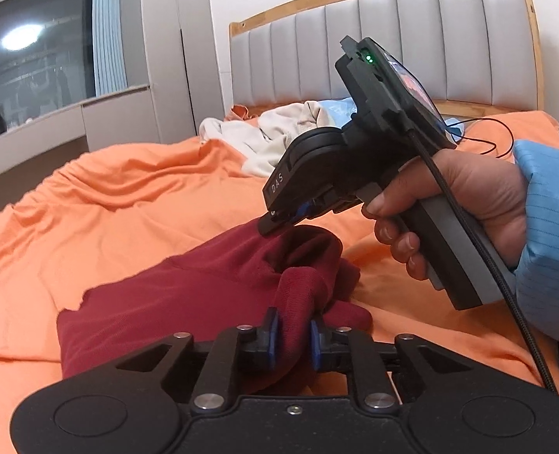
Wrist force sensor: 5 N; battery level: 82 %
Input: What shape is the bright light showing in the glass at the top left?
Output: It is a rounded oval.
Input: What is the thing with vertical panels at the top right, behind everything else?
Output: A padded headboard
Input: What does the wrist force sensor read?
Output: 5 N
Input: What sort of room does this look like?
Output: A bedroom
Input: Looking at this photo, what's the depth of the grey padded headboard @ [389, 45]? Tell me briefly.
Output: Depth: 836mm.
